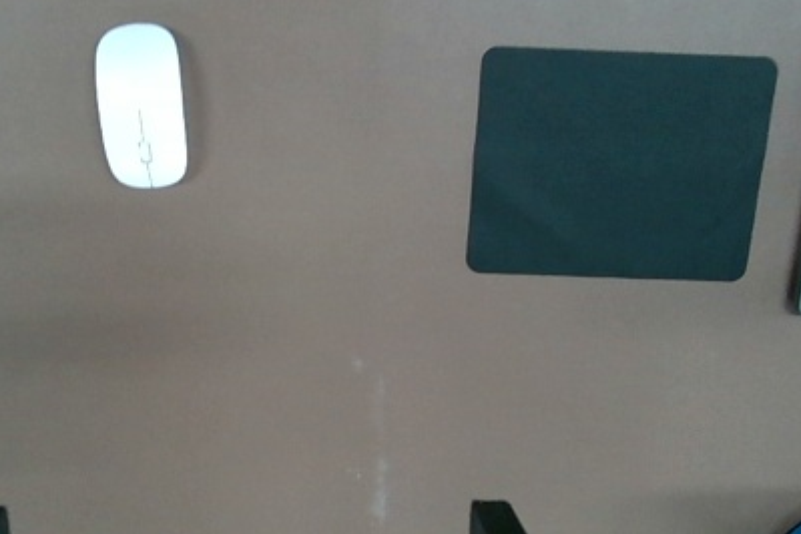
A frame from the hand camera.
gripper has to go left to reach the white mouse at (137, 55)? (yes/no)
Yes

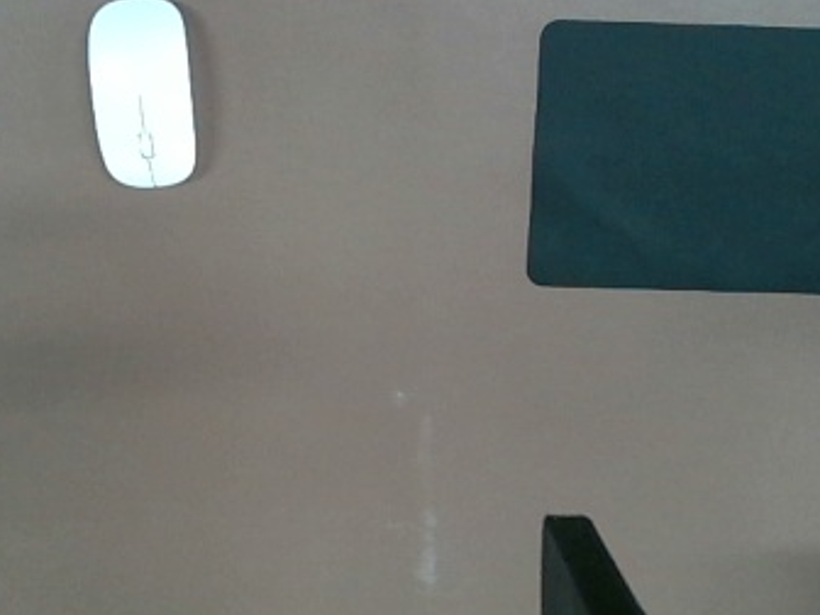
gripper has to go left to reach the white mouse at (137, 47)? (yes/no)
Yes

